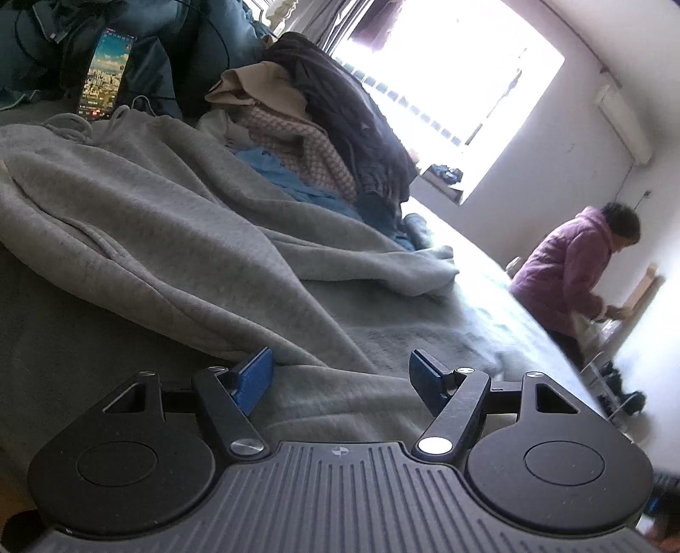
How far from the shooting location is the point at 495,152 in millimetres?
2159

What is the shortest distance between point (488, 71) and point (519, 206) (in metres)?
1.293

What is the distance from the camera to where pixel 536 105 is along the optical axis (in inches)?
74.25

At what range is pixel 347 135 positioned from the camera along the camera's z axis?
583mm

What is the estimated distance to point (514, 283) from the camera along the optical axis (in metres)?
1.250

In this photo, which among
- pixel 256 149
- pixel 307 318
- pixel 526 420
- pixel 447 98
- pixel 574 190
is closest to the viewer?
pixel 526 420

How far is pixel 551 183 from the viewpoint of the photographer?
210.6 cm

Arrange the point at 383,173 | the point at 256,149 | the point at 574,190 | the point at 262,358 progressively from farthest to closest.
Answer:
1. the point at 574,190
2. the point at 383,173
3. the point at 256,149
4. the point at 262,358

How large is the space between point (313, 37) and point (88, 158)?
2120mm

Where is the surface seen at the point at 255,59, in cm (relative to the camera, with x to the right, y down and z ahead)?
(-19.5, -48.1, 55.5)

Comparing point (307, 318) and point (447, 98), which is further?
point (447, 98)

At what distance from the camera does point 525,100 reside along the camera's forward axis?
2.009m

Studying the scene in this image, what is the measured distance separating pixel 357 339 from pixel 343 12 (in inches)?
89.85

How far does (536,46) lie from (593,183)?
50.77 inches

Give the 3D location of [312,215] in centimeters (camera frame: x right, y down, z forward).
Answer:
(-3.7, -7.4, 36.1)

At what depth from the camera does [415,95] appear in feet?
8.142

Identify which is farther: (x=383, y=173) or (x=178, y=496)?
(x=383, y=173)

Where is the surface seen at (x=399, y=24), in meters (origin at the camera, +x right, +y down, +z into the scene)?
(0.476, -2.219, 2.086)

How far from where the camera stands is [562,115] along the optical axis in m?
1.875

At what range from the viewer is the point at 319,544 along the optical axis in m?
0.038

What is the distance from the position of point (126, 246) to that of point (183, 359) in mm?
75

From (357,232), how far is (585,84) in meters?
2.889

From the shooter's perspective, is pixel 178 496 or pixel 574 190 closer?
pixel 178 496
